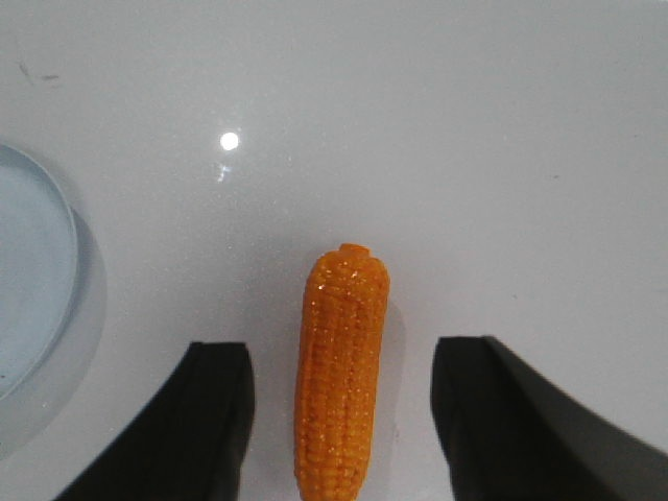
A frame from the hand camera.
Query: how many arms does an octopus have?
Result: eight
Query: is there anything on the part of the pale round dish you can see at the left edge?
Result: no, the part of it that's in view looks empty.
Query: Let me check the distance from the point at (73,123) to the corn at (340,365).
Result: It's about 24 centimeters.
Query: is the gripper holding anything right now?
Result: no, its fingers are open and don't seem to be gripping anything.
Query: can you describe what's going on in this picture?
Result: an orange, bumpy thing that looks like a corn cob is lying on a plain light surface. part of a pale round dish shows at the left edge, and two dark, blurry gripper fingers come in from the bottom. a small bright reflection shows on the surface.
